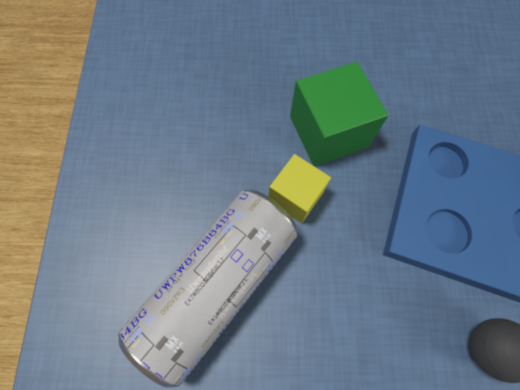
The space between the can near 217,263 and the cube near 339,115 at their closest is 2.4 inches.
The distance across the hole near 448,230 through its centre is 1.4 inches.
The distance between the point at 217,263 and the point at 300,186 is 3.4 inches.
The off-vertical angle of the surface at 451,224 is 90°.
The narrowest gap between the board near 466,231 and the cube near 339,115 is 1.3 inches.
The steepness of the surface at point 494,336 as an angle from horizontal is 51°.
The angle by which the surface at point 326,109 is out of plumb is 90°.
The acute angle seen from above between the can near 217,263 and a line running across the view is 51°.
